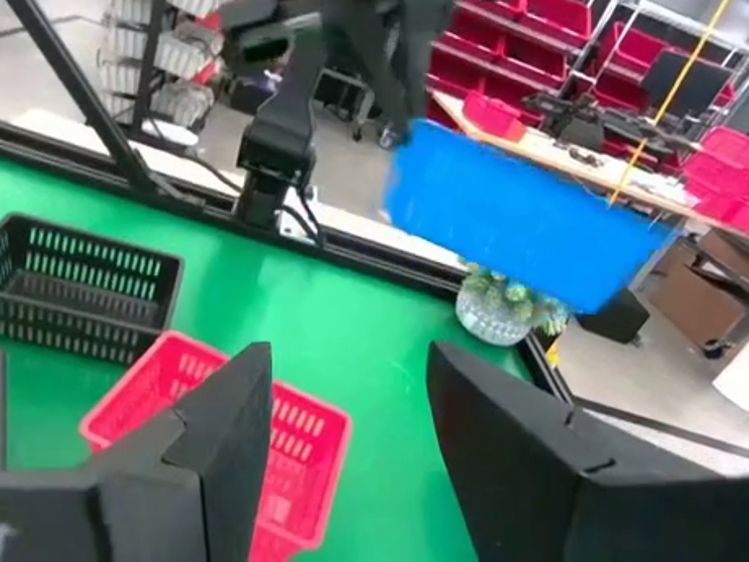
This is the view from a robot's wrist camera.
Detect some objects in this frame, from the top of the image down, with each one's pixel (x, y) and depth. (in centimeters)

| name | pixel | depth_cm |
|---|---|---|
| red storage bin | [637, 51] | 388.3 |
| red storage bin | [526, 57] | 385.8 |
| red storage bin | [448, 74] | 394.9 |
| computer monitor | [700, 87] | 335.6 |
| red storage bin | [492, 116] | 232.9 |
| potted cactus | [495, 308] | 59.4 |
| cardboard box | [704, 308] | 304.8 |
| red plastic basket | [310, 437] | 38.6 |

